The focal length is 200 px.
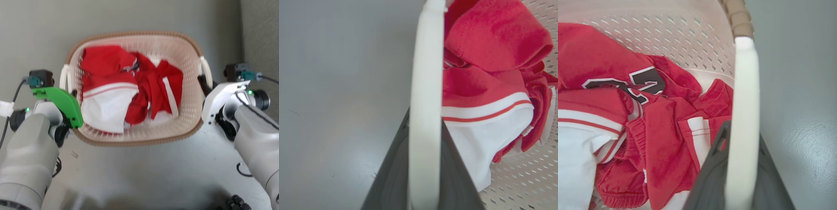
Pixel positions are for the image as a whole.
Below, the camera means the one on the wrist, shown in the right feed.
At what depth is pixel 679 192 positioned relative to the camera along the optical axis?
0.221 metres

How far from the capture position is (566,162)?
8.48 inches

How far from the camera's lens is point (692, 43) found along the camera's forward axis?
210mm

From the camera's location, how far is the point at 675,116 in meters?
0.220

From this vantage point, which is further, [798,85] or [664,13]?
[798,85]

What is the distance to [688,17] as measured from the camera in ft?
0.560

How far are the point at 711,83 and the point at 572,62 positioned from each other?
0.145 metres

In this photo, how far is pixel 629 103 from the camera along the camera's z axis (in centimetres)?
23.5

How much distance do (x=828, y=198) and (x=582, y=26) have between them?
330 millimetres

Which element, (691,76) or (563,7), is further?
(691,76)

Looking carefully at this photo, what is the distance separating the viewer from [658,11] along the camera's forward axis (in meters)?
0.175

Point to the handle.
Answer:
[744,87]

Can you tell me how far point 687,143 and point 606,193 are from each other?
0.353 feet

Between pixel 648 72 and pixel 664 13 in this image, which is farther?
pixel 648 72

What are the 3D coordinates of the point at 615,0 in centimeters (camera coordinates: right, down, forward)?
(-6.6, -8.5, 17.2)

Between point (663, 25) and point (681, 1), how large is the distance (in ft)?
0.143

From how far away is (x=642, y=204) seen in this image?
0.240 m

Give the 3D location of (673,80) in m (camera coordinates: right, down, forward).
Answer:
(-0.028, -0.030, 0.253)
